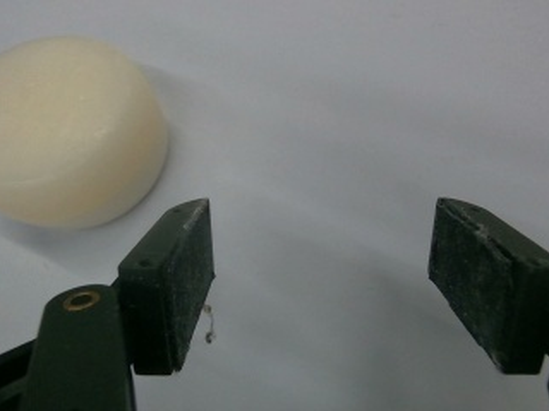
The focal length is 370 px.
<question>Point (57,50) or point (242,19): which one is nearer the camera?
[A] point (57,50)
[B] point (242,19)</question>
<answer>[A]</answer>
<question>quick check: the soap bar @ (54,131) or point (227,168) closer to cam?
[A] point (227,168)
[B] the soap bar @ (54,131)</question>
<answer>[B]</answer>
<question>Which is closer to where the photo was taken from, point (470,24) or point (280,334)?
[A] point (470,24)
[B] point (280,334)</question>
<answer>[B]</answer>
